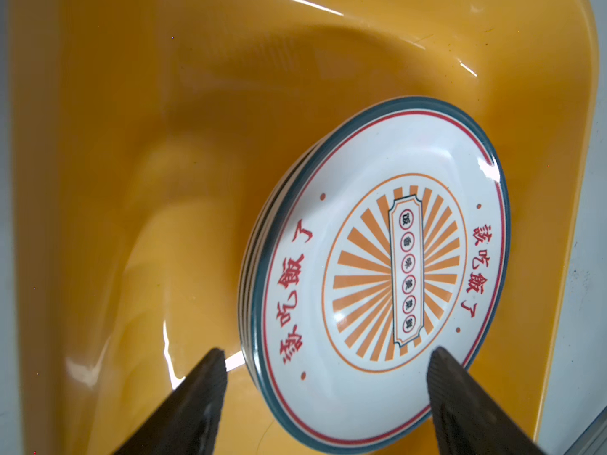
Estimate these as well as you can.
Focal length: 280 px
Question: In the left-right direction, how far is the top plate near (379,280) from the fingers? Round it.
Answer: 0.03 meters to the right or so.

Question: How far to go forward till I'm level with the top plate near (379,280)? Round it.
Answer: 0.06 meters from the fingertips.

